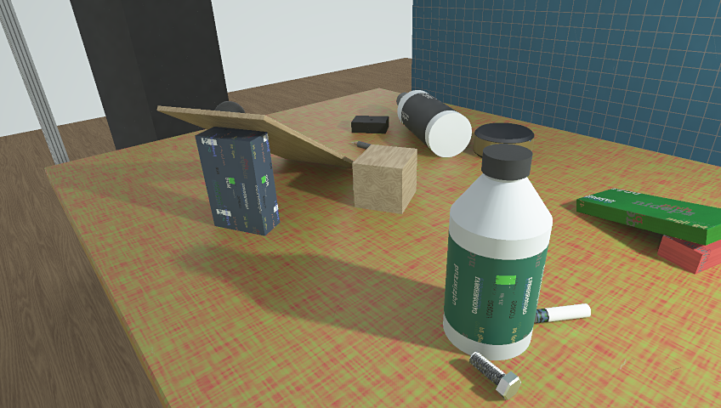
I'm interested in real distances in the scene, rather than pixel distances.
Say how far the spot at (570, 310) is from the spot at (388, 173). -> 23.2 centimetres
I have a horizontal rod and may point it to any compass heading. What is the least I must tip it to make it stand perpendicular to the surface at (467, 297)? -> 0°
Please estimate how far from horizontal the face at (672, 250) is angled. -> 90°
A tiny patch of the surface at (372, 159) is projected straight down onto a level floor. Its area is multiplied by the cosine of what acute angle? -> 0°
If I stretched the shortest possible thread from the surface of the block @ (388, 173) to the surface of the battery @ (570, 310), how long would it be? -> 19.8 centimetres
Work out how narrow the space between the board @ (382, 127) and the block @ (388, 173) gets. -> 21.0 centimetres
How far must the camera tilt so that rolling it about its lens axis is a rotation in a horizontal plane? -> 62°
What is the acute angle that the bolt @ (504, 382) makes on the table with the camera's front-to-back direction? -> 33°
